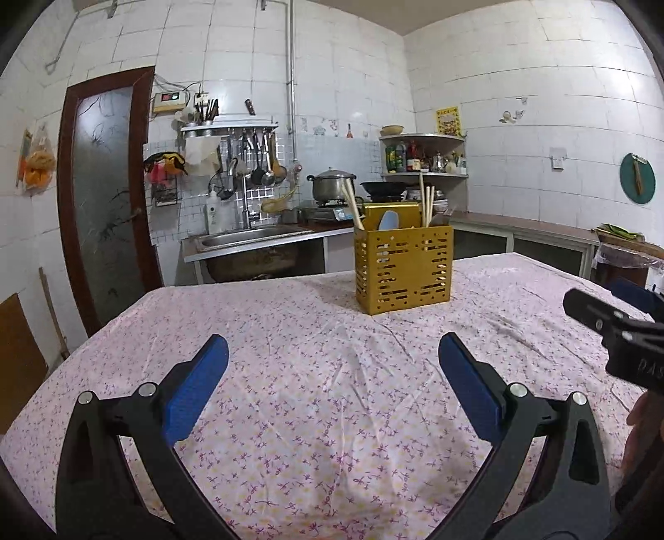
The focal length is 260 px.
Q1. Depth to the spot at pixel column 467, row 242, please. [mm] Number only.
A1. 1493

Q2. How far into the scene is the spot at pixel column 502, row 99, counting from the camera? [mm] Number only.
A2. 1365

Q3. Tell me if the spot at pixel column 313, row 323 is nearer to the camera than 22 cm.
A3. No

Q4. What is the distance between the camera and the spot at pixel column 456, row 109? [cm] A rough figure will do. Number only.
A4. 175

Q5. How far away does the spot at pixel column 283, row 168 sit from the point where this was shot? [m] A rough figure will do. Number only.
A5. 1.49

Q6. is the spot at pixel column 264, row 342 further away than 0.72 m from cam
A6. No

